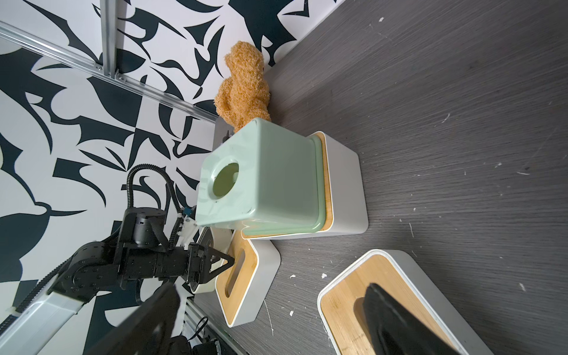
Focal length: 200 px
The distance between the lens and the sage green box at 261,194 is twenty centimetres.
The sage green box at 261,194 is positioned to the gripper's left.
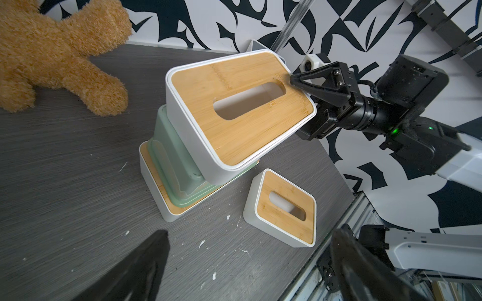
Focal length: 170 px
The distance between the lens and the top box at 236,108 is twenty centimetres.
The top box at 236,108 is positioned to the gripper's left.
